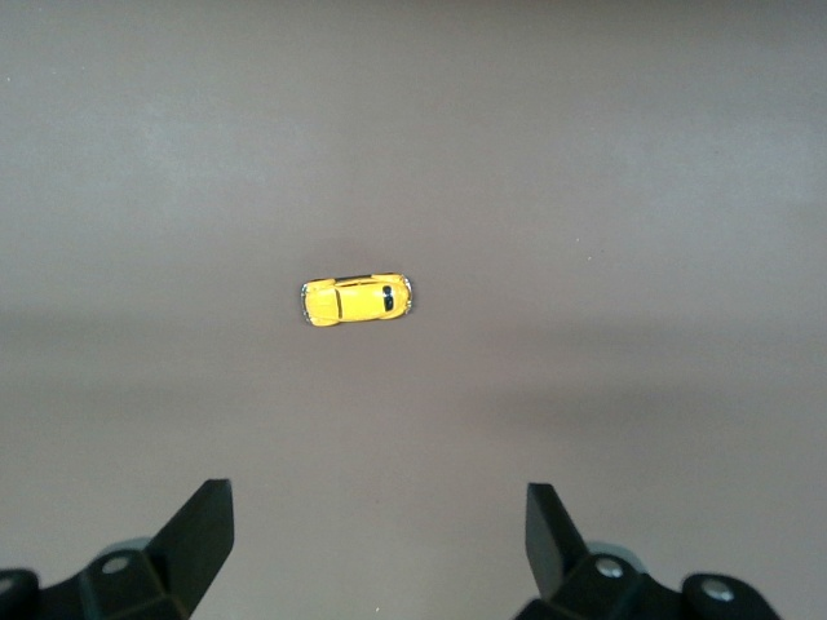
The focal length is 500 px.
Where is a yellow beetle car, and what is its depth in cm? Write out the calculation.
Pixel: (357, 301)
Edges: (302, 305), (411, 294)
Apparent size = sqrt((411 - 302)^2 + (305 - 294)^2) = 110 px
True size: about 11.2 cm
Distance from the camera = focal length * true size / apparent size = 500 * 11.2 / 110 = 50.9 cm
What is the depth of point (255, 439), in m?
0.554
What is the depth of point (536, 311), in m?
0.533
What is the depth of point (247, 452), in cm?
55.7
